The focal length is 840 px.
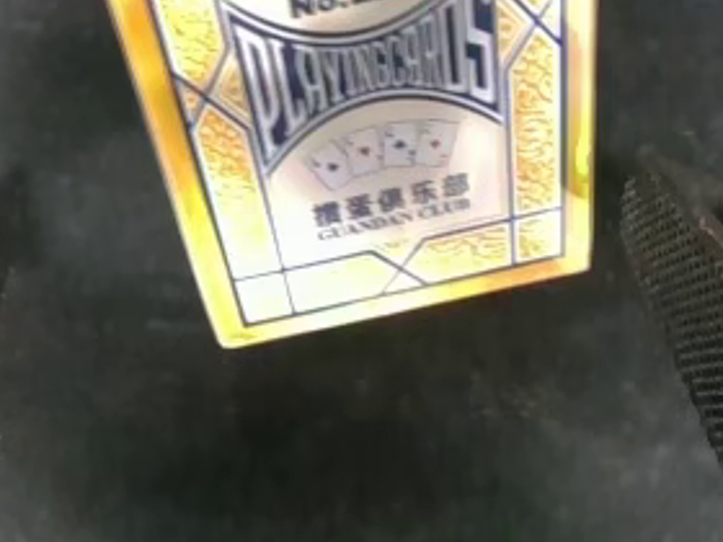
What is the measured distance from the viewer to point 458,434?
0.577 feet

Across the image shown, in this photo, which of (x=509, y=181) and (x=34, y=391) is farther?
(x=34, y=391)

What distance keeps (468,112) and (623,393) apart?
3.61 inches

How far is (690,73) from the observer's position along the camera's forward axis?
140 mm

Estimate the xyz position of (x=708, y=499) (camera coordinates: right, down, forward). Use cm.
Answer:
(8.0, 5.3, 21.0)

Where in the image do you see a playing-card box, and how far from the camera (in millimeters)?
[339,19], 101 millimeters

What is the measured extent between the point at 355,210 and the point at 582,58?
0.036 meters

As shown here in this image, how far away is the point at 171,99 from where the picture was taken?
0.102 meters

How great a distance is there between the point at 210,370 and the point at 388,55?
0.243 ft

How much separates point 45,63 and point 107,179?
0.069 feet

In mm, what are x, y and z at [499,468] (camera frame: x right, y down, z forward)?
(28, 42, 185)

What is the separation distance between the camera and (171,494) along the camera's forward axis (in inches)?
6.62

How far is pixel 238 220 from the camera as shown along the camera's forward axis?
11.6 cm

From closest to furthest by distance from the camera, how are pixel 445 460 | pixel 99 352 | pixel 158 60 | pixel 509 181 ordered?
pixel 158 60 < pixel 509 181 < pixel 99 352 < pixel 445 460

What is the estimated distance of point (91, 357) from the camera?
147mm

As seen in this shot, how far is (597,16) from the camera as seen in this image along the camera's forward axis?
0.429ft

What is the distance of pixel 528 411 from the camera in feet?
0.582

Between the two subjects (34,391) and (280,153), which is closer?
(280,153)
